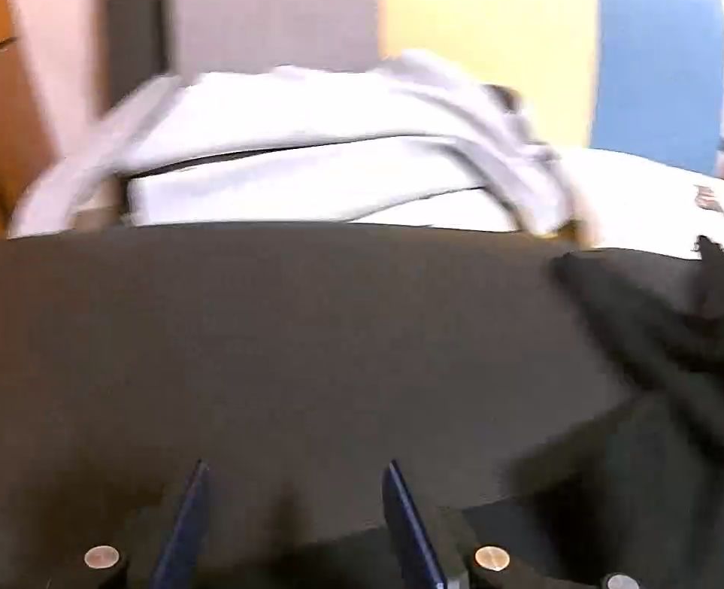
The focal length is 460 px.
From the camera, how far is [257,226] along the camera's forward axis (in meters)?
0.352

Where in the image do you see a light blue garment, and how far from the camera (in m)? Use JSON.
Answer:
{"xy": [306, 129], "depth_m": 0.568}

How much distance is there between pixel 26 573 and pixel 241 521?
115mm

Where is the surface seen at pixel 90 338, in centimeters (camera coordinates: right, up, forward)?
(-17.5, -2.5, 26.2)

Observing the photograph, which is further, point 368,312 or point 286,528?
point 368,312

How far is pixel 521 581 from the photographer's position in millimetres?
66

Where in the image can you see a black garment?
[713,393]

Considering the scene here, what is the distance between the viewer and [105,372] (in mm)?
242

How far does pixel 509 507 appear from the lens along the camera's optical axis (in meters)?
0.193

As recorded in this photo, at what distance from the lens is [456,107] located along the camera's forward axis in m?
0.625

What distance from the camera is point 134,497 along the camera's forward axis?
18.7 centimetres

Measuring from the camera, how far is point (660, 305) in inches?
11.89

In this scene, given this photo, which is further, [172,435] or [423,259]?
[423,259]

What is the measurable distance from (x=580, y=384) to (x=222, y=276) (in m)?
0.240

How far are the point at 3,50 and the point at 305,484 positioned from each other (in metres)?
1.245

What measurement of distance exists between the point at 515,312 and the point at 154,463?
0.232m

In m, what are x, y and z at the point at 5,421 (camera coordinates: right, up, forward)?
(-0.212, -0.072, 0.210)

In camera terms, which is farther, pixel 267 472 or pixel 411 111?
pixel 411 111

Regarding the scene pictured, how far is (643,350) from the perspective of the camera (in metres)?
0.267

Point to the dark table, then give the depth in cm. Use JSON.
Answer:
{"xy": [192, 347], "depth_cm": 25.9}
